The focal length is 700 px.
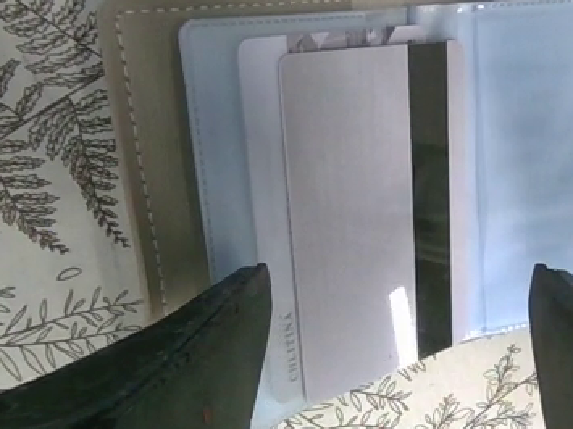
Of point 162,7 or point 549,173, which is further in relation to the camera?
point 549,173

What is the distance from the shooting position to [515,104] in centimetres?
18.0

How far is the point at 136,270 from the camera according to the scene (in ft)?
0.565

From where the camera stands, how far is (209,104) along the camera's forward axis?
0.146m

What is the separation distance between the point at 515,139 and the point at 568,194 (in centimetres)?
2.5

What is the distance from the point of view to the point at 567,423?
109 mm

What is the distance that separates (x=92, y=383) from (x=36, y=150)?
8.4cm

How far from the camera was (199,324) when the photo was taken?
0.359 feet

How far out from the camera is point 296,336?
0.543 ft

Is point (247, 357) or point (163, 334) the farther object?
point (247, 357)

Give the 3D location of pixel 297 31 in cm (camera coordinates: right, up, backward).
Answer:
(0.3, 3.9, -15.0)

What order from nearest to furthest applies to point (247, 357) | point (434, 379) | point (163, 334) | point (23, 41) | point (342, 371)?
1. point (163, 334)
2. point (247, 357)
3. point (23, 41)
4. point (342, 371)
5. point (434, 379)

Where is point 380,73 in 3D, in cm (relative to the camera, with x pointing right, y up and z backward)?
(2.2, 3.3, -16.1)

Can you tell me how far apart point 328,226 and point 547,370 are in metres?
0.061

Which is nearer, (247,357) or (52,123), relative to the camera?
(247,357)

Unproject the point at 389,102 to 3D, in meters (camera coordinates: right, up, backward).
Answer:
(0.025, 0.027, -0.164)

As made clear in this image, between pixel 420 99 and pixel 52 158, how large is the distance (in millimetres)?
84

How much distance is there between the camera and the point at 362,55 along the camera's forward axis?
158 mm

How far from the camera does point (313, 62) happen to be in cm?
15.3

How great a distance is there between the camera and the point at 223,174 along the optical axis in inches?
5.95

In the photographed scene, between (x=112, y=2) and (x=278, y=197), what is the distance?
54 millimetres

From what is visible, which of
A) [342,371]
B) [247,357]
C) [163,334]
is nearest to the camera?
[163,334]

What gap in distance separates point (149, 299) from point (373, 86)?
2.71 inches
